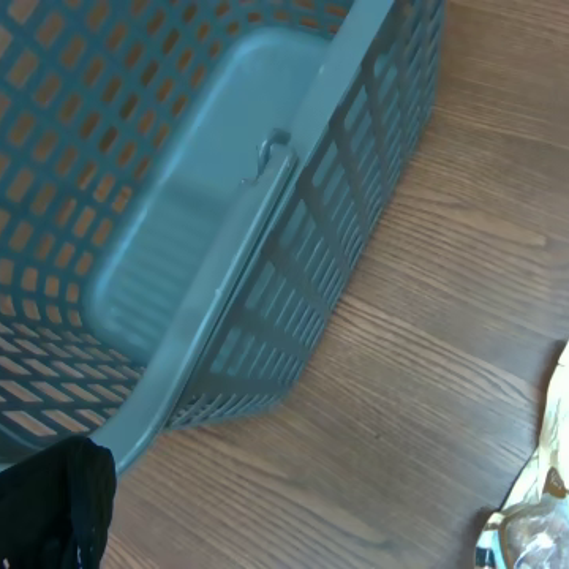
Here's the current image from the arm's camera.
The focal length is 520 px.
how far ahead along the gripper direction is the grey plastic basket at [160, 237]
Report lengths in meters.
Estimated 0.395 m.
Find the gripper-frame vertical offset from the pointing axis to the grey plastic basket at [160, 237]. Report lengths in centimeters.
The gripper should go 10.5 cm down.
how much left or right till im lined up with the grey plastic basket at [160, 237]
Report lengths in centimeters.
18.5 cm to the left, approximately.
